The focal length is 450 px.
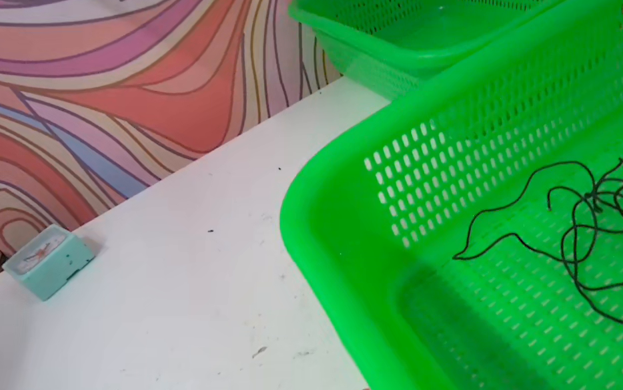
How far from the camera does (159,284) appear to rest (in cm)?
41.8

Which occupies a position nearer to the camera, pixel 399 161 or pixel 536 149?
pixel 399 161

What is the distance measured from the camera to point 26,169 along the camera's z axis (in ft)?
1.946

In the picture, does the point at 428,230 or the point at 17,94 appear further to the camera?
the point at 17,94

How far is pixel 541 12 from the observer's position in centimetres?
31.2

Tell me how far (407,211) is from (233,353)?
15.2cm

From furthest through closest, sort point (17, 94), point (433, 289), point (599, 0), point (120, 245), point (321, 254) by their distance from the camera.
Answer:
1. point (17, 94)
2. point (120, 245)
3. point (599, 0)
4. point (433, 289)
5. point (321, 254)

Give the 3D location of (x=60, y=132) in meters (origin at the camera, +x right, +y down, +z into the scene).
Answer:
(-0.292, -0.068, 0.590)

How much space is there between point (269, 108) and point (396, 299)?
43.3 cm

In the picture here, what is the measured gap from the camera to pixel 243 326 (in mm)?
336

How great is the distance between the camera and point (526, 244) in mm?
265

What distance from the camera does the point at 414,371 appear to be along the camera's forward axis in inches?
5.97

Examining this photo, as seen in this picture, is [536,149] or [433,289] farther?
[536,149]

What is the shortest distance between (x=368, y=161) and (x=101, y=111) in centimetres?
43.5

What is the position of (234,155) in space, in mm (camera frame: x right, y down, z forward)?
(-87, -43, 557)

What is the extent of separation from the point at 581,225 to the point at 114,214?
1.608ft

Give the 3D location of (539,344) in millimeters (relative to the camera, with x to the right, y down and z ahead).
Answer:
(125, 77, 226)

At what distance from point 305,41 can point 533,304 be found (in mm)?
499

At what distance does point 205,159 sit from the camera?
57.8 centimetres

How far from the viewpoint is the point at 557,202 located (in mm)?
293

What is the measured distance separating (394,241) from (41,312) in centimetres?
35.1

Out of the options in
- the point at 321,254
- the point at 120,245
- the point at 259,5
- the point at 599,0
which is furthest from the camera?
the point at 259,5

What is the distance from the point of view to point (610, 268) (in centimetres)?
24.0
